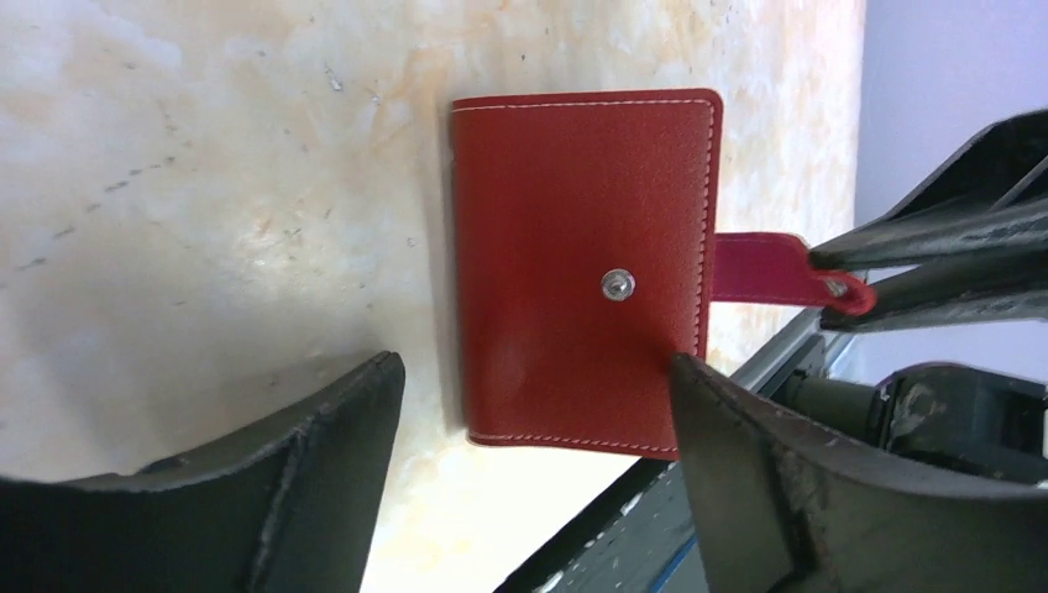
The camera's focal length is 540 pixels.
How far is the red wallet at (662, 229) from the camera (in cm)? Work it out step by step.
Physical size ≈ 10.2 cm
Edges: (657, 90), (671, 458)
Apparent size = sqrt((671 - 657)^2 + (458 - 90)^2) = 368 px
Distance from the camera = focal length * physical size / apparent size = 540 * 10.2 / 368 = 15.0 cm
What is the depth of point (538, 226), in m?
0.151
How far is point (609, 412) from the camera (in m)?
0.156
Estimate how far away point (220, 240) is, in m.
0.117
